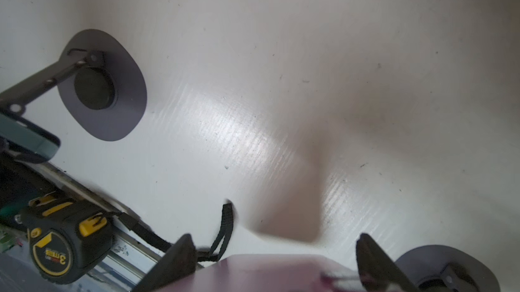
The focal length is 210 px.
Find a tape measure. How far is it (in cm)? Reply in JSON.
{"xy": [70, 232], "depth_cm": 17.1}
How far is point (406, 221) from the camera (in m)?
0.161
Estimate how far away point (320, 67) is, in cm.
14.8
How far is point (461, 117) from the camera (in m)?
0.141
